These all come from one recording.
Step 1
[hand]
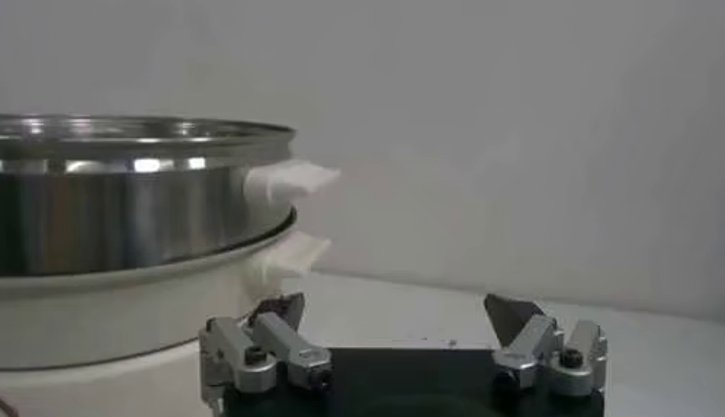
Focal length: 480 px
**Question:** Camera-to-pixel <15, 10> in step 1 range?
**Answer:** It's 28.7 in away.

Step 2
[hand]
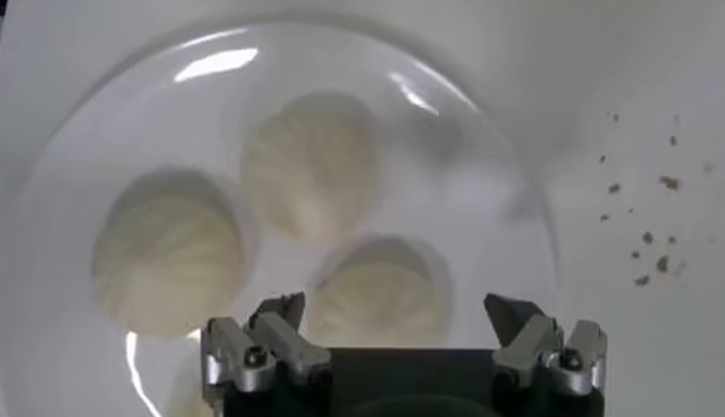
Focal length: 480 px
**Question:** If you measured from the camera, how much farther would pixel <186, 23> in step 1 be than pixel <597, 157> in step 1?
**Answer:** Roughly 4.3 in farther from the camera.

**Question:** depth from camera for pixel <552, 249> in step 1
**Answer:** About 24.1 in.

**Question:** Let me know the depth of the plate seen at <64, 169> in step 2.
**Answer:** Roughly 10.8 in.

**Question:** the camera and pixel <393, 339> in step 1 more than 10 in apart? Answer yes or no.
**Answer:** yes

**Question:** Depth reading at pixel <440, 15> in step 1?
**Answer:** Roughly 22.6 in.

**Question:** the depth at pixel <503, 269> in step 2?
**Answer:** 12.0 in from the camera.

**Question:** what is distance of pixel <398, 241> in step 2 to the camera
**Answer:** Close to 11.9 in.

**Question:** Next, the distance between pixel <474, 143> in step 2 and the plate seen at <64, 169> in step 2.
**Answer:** I'd say 9.6 in.

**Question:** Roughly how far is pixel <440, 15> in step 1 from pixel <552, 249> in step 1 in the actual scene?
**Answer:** I'd say 13.0 in.

